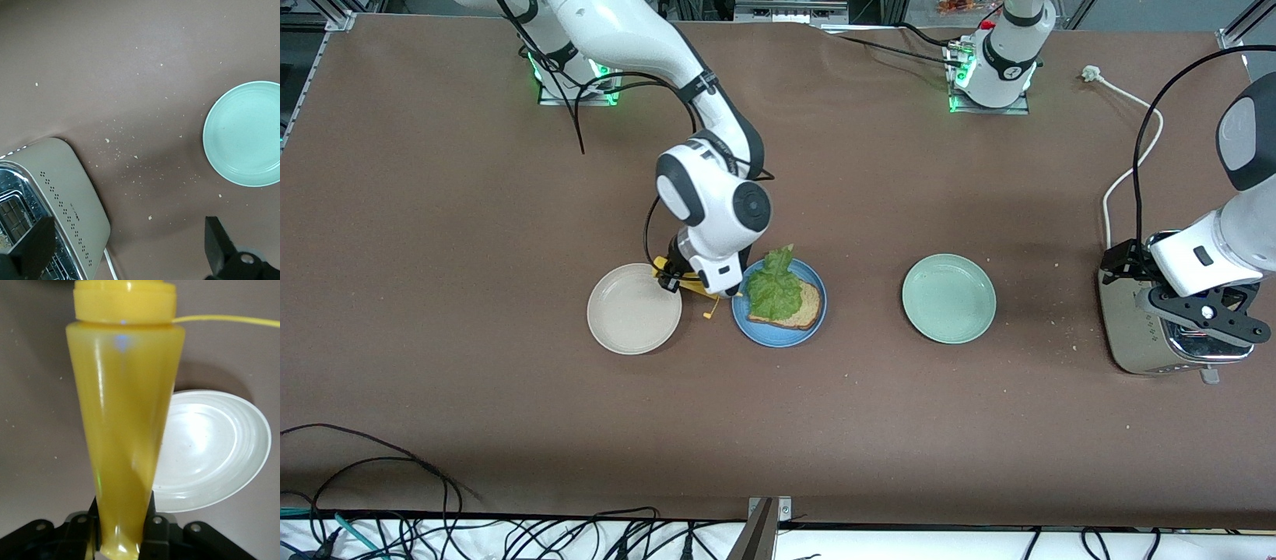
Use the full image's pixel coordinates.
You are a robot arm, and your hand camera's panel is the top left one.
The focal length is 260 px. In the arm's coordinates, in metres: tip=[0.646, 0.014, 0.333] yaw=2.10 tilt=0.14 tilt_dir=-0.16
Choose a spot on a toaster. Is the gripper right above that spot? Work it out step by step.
Toaster: at (26, 208)
Spot straight below the gripper: (156, 124)
Offset right in the image ≈ -0.168 m
Offset up in the image ≈ -0.080 m
Image right, in the arm's axes = (cos(yaw), sin(yaw)) = (cos(2.10), sin(2.10)) = (-0.505, 0.863)
Image up, in the arm's axes = (-sin(yaw), cos(yaw)) = (-0.863, -0.505)
Move = offset right * image right + offset up * image up = -0.168 * (-0.505, 0.863) + (-0.080) * (-0.863, -0.505) = (0.154, -0.105) m
Goal = tip + move = (0.646, 0.014) + (0.154, -0.105) = (0.800, -0.091) m
Distance to move = sqrt(0.154^2 + (-0.105)^2) = 0.186 m
Lined up (within 0.02 m)? 0.186 >= 0.02, so no
